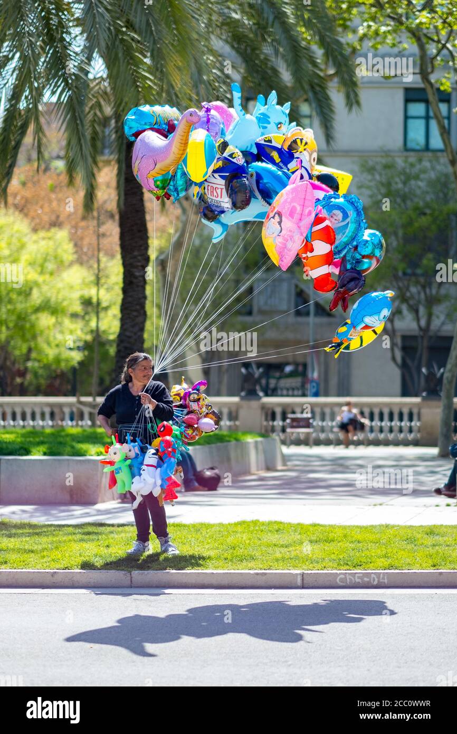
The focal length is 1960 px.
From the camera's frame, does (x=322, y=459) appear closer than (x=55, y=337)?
Yes

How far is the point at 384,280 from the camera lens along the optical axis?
241 feet

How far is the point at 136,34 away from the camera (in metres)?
30.0

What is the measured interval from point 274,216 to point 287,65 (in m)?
19.4

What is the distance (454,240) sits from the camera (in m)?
75.2

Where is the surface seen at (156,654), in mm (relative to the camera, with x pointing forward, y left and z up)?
(13125, 482, -1922)

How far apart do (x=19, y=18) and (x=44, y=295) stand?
42.9 m

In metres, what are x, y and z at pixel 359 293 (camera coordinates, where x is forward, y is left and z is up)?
(71.25, -4.74, 2.65)

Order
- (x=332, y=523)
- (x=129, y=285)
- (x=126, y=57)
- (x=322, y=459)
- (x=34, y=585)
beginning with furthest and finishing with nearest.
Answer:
(x=322, y=459)
(x=129, y=285)
(x=126, y=57)
(x=332, y=523)
(x=34, y=585)

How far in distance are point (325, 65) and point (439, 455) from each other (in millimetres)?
9811

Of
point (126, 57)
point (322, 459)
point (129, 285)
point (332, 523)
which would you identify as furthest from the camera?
point (322, 459)

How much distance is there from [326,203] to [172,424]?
3126 mm

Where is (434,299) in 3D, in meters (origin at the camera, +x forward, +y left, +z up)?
(73.44, -7.71, 2.54)

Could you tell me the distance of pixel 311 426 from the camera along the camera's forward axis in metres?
54.2

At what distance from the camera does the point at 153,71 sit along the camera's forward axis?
97.1 feet

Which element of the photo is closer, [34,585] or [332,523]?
[34,585]

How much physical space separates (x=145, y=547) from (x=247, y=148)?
4.06m

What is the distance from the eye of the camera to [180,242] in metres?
63.3

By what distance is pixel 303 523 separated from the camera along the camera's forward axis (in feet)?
78.5

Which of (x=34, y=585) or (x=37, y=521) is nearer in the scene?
(x=34, y=585)

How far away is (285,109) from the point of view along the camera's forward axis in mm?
20297

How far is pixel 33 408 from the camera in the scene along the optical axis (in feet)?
178

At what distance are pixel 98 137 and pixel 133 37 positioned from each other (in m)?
9.16
